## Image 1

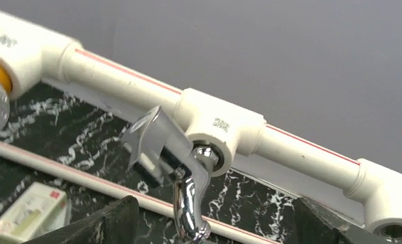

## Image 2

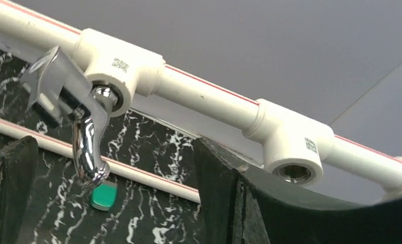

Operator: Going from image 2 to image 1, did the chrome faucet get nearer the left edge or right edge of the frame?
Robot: Right edge
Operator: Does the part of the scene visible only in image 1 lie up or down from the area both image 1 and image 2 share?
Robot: Up
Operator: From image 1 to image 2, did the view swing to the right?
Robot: Yes
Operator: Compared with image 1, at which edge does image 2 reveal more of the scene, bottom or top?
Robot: Bottom
